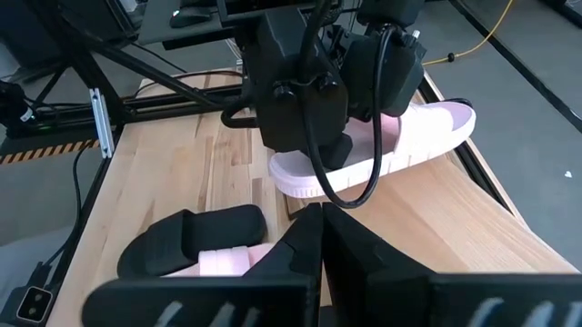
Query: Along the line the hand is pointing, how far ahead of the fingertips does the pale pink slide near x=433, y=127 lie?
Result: 0.234m
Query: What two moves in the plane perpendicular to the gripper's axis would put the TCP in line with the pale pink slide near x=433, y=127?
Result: 0.145m right, 0.022m down
